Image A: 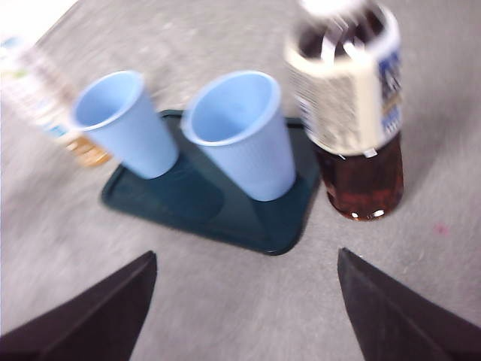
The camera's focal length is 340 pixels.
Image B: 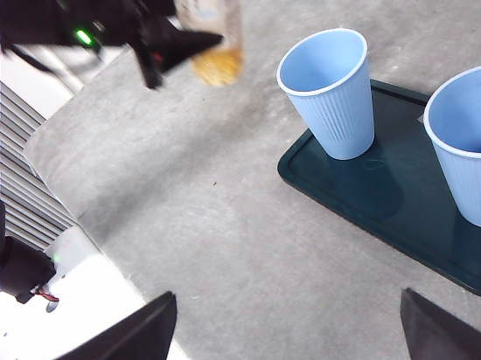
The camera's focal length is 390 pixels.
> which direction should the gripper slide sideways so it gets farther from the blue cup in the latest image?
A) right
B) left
B) left
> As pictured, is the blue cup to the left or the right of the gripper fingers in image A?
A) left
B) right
A) left
